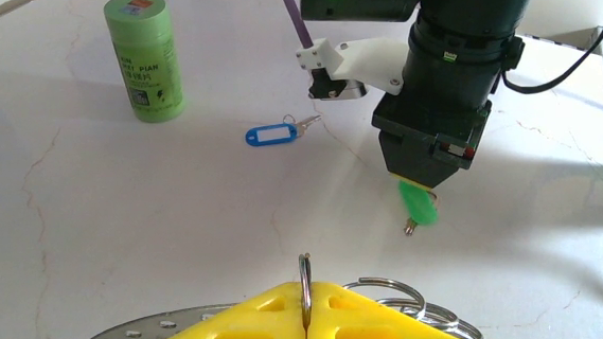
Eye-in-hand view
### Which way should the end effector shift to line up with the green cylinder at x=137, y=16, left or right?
Left.

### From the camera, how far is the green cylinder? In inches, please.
Around 12.8 inches.

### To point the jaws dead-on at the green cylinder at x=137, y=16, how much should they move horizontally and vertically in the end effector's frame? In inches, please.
5.2 inches left; 1.0 inches up.

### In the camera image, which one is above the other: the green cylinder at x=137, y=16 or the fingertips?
The green cylinder at x=137, y=16.

